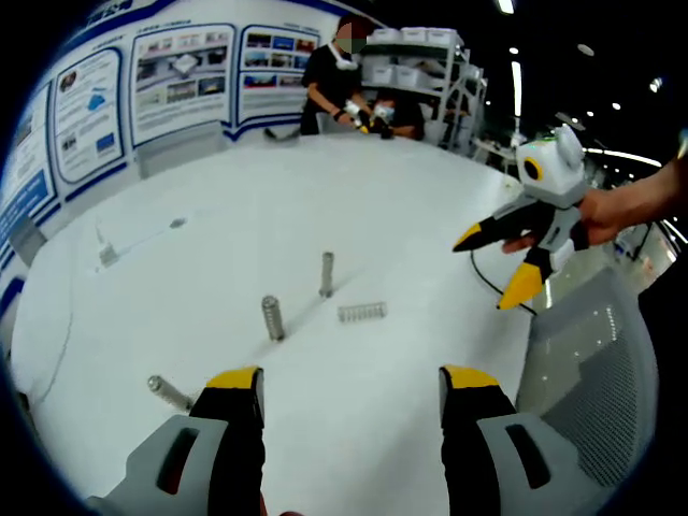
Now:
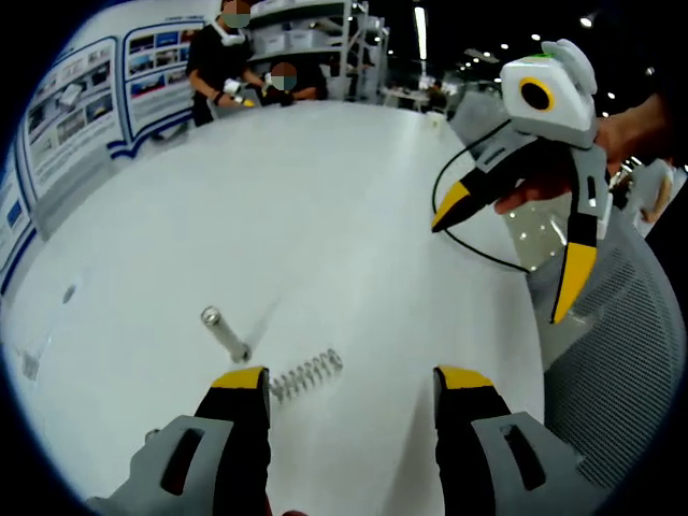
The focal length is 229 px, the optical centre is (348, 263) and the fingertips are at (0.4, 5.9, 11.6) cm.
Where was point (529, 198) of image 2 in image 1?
[527, 244]
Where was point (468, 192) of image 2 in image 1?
[480, 230]
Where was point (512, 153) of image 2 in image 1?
[517, 209]
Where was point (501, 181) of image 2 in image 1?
[507, 227]
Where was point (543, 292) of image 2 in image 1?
[538, 332]
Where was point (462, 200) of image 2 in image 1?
[475, 234]
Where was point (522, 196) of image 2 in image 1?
[522, 242]
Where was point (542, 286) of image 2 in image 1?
[540, 326]
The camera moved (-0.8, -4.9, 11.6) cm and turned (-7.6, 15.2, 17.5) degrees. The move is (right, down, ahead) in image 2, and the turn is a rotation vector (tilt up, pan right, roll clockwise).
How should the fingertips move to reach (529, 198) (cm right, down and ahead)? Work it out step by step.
Match in image 1: (527, 244)
Lens distortion: too large to triangulate
Depth by eye: about 15.1 cm
Right of the camera: about 16.3 cm
Down from the camera: about -5.8 cm
Offset = (right, down, depth) - fingertips = (16.3, -5.8, 15.1) - (0.4, 5.9, 11.6) = (15.9, -11.7, 3.5) cm
Between the fingers? no
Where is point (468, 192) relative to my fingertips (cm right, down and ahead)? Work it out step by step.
Match in image 1: (480, 230)
Lens distortion: too large to triangulate
Depth by eye: about 15.9 cm
Right of the camera: about 9.6 cm
Down from the camera: about -5.6 cm
Offset = (right, down, depth) - fingertips = (9.6, -5.6, 15.9) - (0.4, 5.9, 11.6) = (9.2, -11.5, 4.3) cm
Between the fingers? no
